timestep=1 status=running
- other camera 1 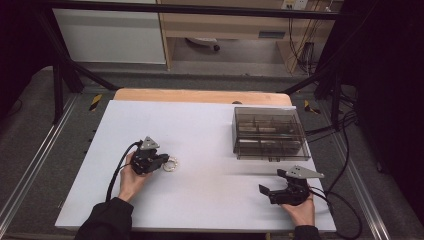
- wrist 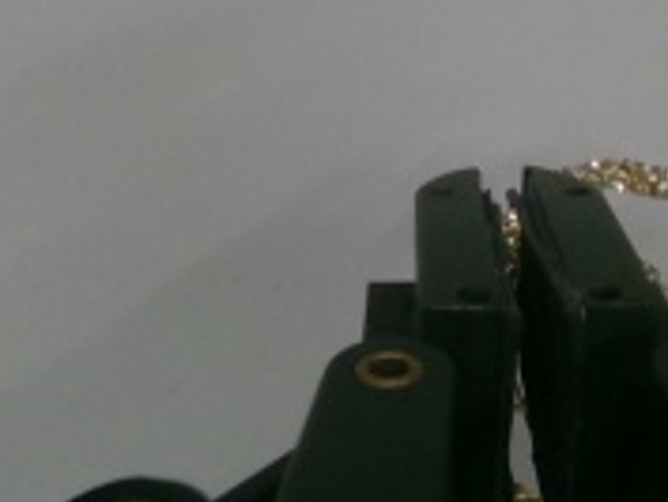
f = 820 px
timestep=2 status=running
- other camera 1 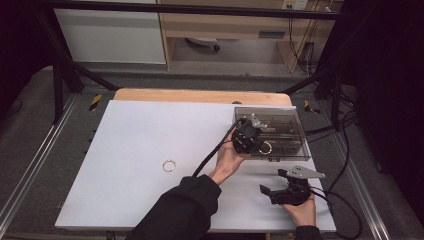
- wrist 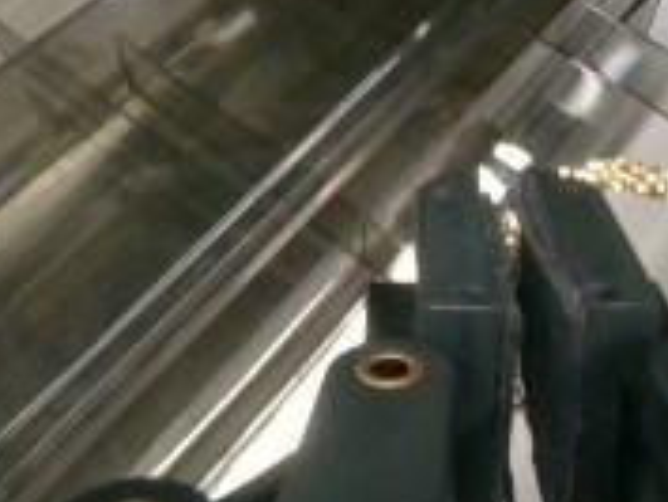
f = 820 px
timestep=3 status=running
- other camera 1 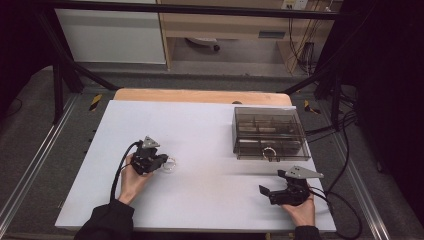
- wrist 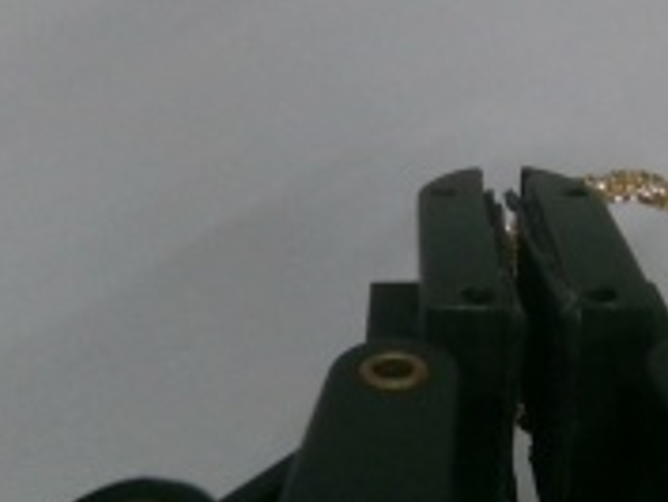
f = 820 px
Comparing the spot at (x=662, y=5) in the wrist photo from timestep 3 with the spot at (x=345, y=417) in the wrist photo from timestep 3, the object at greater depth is the spot at (x=662, y=5) in the wrist photo from timestep 3.
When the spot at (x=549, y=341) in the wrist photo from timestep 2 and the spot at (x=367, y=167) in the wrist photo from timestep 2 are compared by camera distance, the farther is the spot at (x=367, y=167) in the wrist photo from timestep 2.
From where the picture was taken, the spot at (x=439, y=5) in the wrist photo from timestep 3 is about 16 cm away.
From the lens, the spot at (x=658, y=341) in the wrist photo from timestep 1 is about 8 cm away.
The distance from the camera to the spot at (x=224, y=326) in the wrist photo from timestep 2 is 13 cm.
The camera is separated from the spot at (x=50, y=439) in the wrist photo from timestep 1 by 13 cm.
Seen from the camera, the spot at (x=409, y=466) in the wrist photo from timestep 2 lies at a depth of 6 cm.
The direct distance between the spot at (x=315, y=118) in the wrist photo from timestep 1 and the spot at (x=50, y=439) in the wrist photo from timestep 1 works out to 7 cm.
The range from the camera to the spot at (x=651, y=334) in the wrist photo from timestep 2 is 8 cm.
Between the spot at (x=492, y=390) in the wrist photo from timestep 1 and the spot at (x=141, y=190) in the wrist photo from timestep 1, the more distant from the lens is the spot at (x=141, y=190) in the wrist photo from timestep 1.
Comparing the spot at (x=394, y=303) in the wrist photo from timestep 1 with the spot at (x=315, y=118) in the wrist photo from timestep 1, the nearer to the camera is the spot at (x=394, y=303) in the wrist photo from timestep 1.
